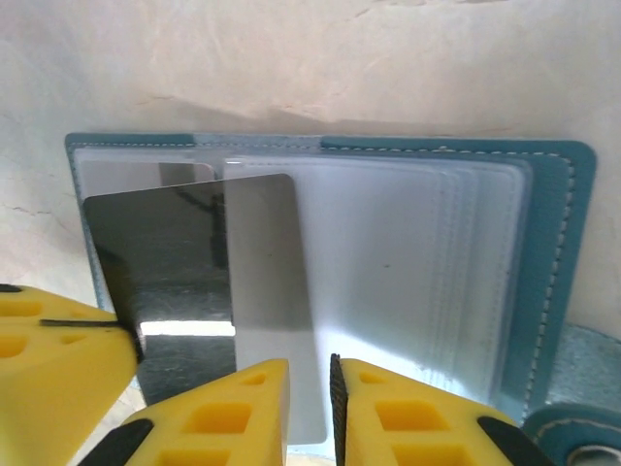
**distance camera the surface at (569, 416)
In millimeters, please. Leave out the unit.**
90

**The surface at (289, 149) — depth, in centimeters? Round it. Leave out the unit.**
10

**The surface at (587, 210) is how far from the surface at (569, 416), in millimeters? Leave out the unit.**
49

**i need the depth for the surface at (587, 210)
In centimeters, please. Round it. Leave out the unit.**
8

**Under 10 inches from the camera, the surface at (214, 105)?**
Yep

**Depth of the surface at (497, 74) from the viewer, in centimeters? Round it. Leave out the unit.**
8

